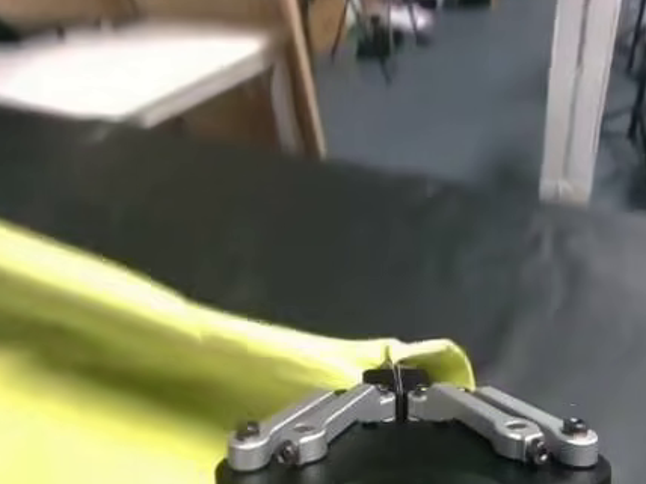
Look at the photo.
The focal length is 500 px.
How far does the camera sit from the spot at pixel (67, 127)? A rough figure will do. 843 mm
Estimate depth: the spot at pixel (521, 275). A rough figure will do. 398 mm
Where along the depth axis is the spot at pixel (627, 195), counting from the camera? A rough figure will do. 1771 mm
What's the 3D distance the spot at pixel (67, 127) to the spot at pixel (212, 65)? A rough figure will do. 369 mm
What distance separates the spot at pixel (615, 308) from the camera? A rough figure will do. 351 mm
